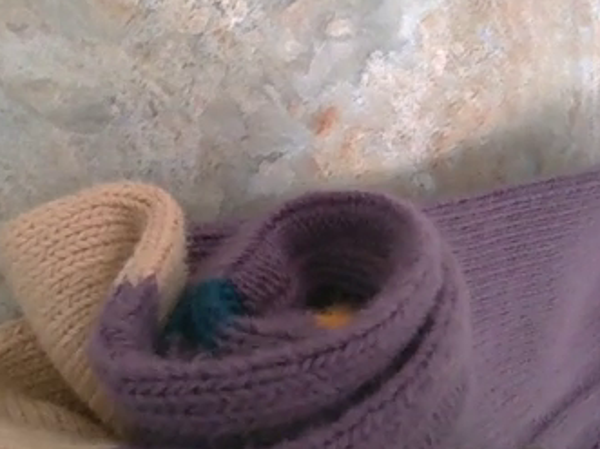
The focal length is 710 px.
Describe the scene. A soft knitted item, mostly purple with a beige section, lies folded and curled on itself. Small areas of teal and yellow-orange show among its folds. Behind it is a mottled surface in grey, cream and tan that looks like stone.
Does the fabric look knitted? Yes, it looks knitted.
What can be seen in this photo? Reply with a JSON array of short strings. ["knitted fabric in purple and beige", "teal patch", "small yellow-orange patch", "mottled stone-like surface"]
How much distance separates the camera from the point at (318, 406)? Approximately 75mm.
